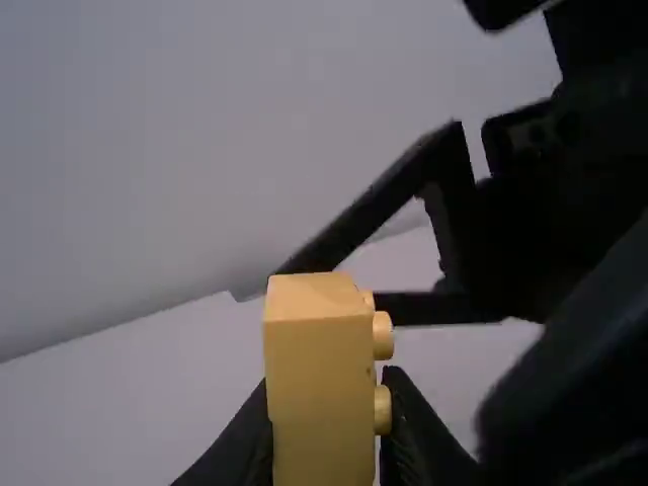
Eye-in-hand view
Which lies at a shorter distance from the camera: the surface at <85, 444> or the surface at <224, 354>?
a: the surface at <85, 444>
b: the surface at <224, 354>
a

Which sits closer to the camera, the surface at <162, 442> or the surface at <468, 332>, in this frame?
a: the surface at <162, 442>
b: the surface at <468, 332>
a

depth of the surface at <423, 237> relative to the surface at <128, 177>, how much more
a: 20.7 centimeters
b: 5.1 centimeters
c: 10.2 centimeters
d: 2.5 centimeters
a

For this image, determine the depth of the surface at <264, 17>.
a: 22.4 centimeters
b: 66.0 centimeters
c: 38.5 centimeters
c

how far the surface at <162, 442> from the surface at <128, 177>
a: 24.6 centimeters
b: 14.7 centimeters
a

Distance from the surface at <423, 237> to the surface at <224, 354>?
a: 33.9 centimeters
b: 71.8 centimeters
a

